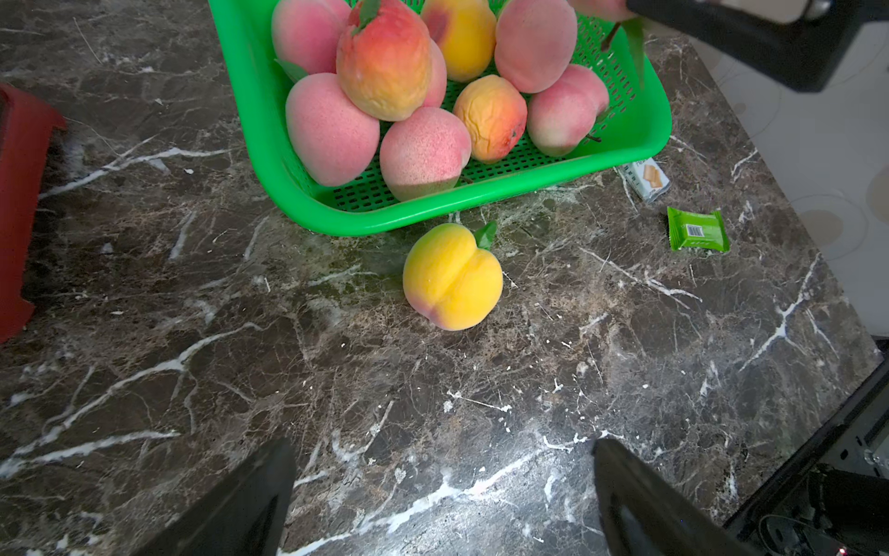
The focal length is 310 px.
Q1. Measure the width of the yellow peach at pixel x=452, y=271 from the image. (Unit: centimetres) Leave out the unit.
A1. 7.7

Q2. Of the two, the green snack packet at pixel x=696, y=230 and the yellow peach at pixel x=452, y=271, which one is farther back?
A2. green snack packet

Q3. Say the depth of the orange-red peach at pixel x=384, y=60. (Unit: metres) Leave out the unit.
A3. 0.196

